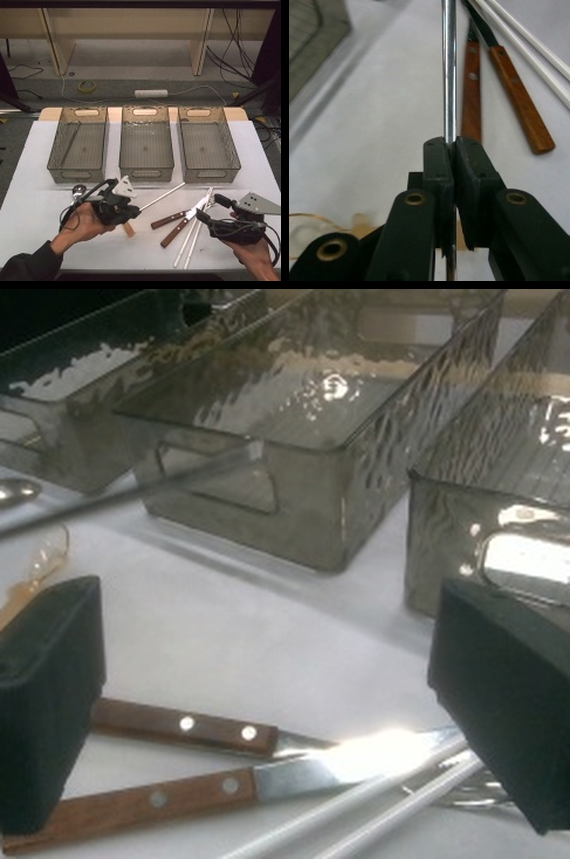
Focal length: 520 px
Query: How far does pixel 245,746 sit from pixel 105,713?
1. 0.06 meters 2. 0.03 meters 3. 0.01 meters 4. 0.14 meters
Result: 1.
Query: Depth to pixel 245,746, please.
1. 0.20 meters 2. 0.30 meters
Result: 1.
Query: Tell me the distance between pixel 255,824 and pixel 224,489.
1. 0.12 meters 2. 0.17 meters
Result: 2.
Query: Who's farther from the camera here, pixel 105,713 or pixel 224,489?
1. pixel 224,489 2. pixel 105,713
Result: 1.
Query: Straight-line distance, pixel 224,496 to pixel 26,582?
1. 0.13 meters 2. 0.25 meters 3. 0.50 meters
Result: 1.
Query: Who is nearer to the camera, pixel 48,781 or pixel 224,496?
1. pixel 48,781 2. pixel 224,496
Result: 1.
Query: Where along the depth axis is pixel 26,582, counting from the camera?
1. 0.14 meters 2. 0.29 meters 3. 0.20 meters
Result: 2.
